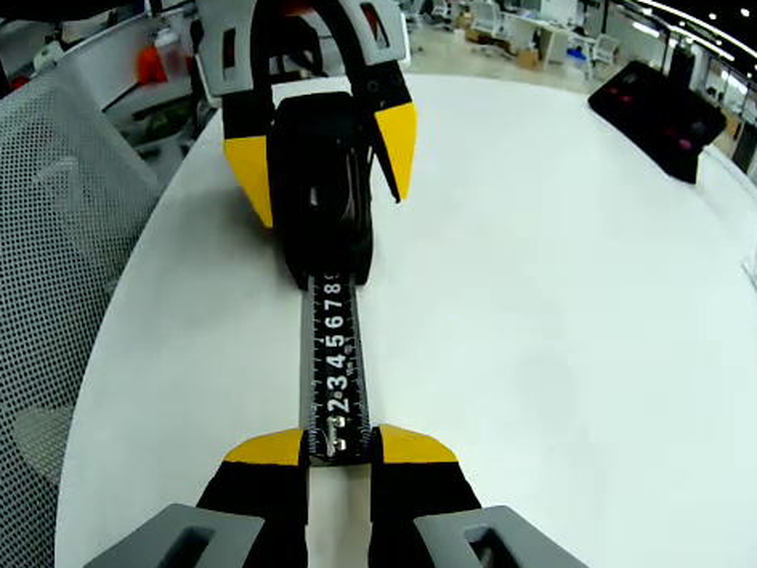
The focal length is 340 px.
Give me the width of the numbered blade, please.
0.8 inches

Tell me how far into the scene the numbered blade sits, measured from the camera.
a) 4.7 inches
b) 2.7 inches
a) 4.7 inches

